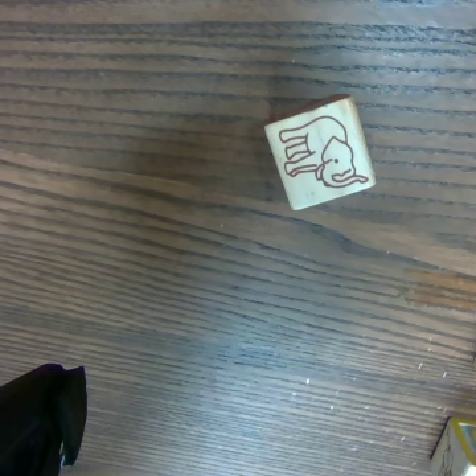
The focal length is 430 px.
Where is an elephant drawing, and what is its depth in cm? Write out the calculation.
Position in the image: (317, 155)
Endpoints: (284, 169), (349, 147)
Size in the image = √((349 - 284)² + (169 - 147)²) = 69 px
Physical size ≈ 2.2 cm
Distance from the camera = focal length × physical size / size in the image = 430 × 2.2 / 69 = 13.7 cm
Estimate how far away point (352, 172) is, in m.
0.141
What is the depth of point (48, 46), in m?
0.159
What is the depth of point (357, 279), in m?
0.188
